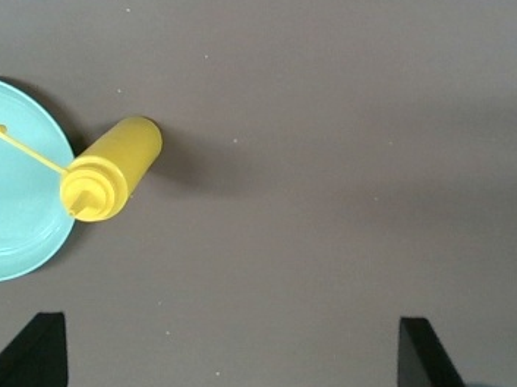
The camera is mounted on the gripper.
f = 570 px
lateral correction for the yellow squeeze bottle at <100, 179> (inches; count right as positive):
-4.1
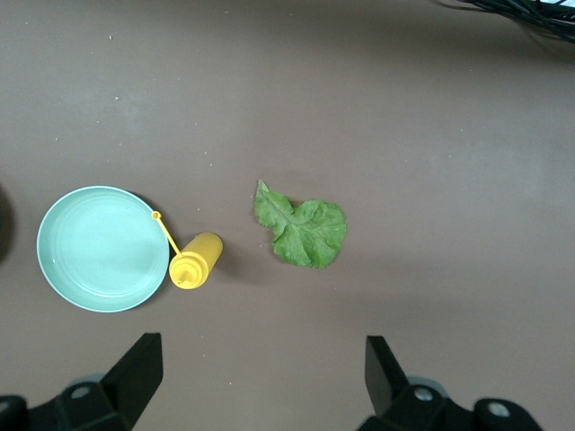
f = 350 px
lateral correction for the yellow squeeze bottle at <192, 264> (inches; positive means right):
-4.0
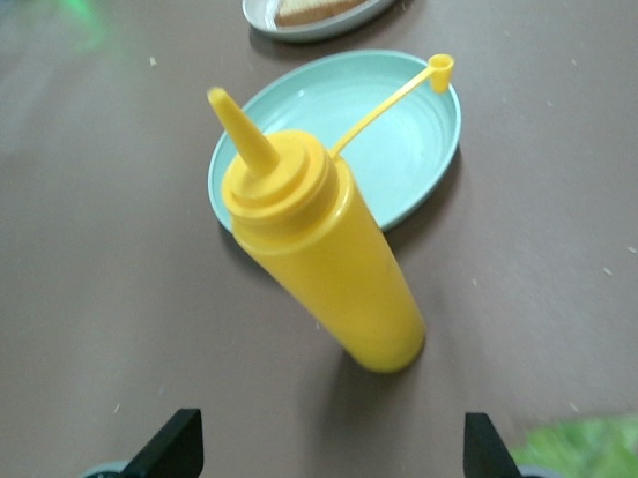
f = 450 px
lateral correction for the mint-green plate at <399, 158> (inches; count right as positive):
1.4
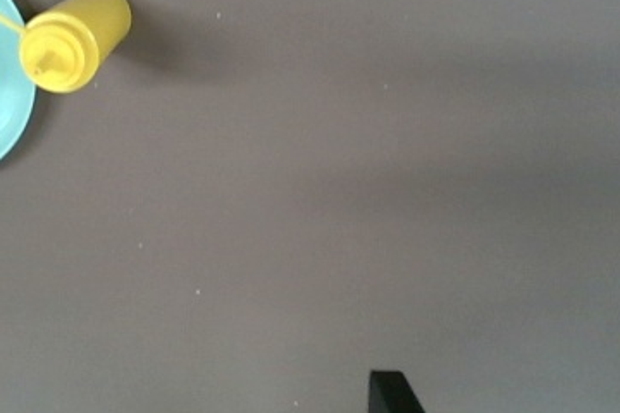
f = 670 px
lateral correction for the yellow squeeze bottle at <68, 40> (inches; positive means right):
-2.9
